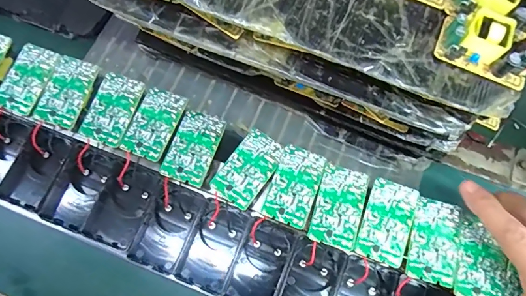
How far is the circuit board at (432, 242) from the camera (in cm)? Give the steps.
Endpoints: (441, 201), (427, 282)
Real span ≈ 6.4 cm
Apparent span = √((441 - 427)² + (282 - 201)²) = 82 px
Focal length ≈ 380 px
Distance = focal length × real span / apparent span = 380 × 6.4 / 82 = 29.7 cm
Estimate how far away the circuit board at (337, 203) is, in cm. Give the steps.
Endpoints: (349, 169), (328, 245)
Real span ≈ 6.4 cm
Apparent span = √((349 - 328)² + (245 - 169)²) = 79 px
Distance = focal length × real span / apparent span = 380 × 6.4 / 79 = 30.8 cm
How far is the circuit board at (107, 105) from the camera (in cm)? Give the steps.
Endpoints: (126, 77), (94, 143)
Real span ≈ 6.4 cm
Apparent span = √((126 - 94)² + (143 - 77)²) = 73 px
Distance = focal length × real span / apparent span = 380 × 6.4 / 73 = 33.3 cm
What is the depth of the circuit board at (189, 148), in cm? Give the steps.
Endpoints: (206, 114), (179, 181)
Real span ≈ 6.2 cm
Apparent span = √((206 - 179)² + (181 - 114)²) = 72 px
Distance = focal length × real span / apparent span = 380 × 6.2 / 72 = 32.7 cm
